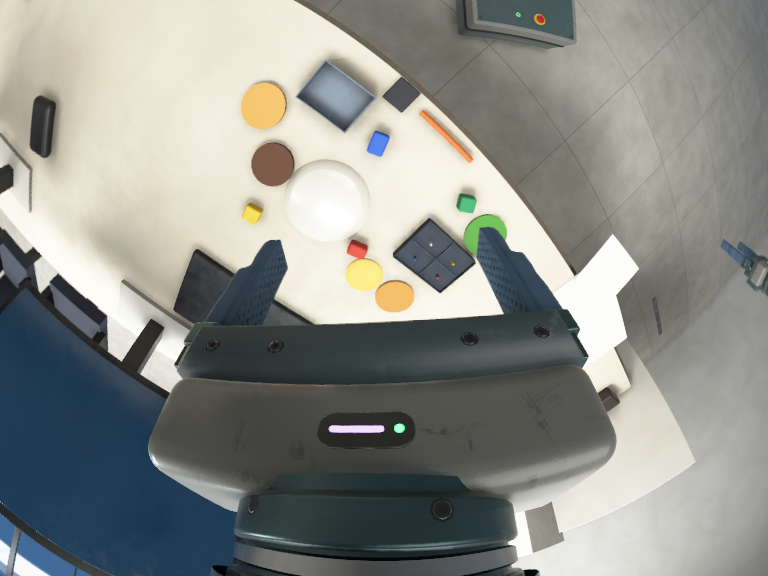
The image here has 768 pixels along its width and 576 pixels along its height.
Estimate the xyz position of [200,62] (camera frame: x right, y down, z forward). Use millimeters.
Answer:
(-375, -461, 391)

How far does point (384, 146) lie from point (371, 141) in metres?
0.03

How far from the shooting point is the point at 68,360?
45.2 centimetres

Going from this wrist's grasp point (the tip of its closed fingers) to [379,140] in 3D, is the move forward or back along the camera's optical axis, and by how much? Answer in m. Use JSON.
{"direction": "forward", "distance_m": 0.338}

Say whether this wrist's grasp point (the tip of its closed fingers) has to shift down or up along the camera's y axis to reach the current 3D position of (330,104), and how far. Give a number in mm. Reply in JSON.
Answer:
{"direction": "up", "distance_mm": 321}

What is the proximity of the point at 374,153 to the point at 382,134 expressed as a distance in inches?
1.58

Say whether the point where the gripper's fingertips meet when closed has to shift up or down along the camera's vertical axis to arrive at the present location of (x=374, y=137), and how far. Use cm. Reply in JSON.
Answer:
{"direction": "up", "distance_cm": 25.6}

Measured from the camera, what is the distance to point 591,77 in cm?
93.0

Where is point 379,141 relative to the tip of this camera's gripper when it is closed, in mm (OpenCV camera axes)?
(-6, -250, 339)

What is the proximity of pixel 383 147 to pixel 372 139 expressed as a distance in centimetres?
2.6

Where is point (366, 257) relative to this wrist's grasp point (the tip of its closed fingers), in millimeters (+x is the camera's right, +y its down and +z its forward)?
(-39, -48, 521)

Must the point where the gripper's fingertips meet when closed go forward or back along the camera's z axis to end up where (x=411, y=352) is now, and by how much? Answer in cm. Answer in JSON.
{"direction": "back", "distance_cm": 9.3}

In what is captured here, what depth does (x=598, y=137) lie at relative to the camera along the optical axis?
1.11 meters

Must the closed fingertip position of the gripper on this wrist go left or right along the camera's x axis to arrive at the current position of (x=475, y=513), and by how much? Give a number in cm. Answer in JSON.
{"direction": "right", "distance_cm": 1.7}

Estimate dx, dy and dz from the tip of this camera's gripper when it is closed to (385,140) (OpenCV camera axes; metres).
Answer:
(0.005, -0.251, 0.338)

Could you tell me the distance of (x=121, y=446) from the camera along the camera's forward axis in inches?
18.03

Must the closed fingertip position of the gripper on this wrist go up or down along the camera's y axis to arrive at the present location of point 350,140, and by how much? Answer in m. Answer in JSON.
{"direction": "up", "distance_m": 0.265}

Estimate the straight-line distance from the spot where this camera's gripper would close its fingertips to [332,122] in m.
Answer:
0.43

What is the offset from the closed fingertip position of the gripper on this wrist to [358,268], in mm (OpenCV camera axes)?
(-58, -23, 532)

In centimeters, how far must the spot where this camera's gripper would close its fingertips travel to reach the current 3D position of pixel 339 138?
45.6
